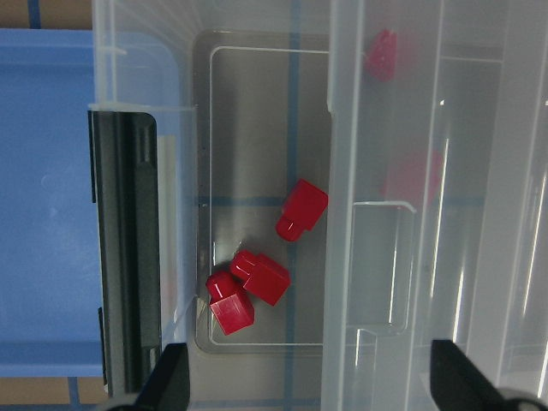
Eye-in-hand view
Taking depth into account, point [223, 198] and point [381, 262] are eighteen centimetres apart.
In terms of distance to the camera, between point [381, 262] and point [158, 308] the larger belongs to point [381, 262].
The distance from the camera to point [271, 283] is thirty-eight centimetres.
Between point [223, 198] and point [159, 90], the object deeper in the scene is point [223, 198].
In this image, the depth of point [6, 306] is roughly forty-one centimetres.
